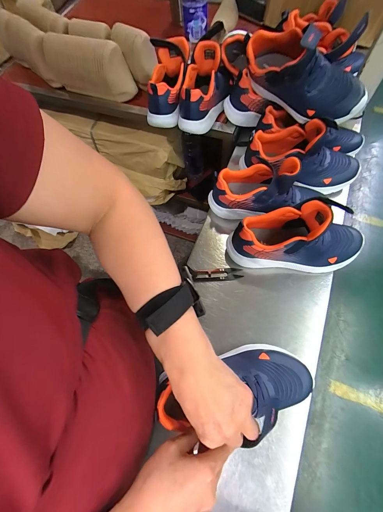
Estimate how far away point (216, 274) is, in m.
0.462
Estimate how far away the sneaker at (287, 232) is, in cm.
41.9
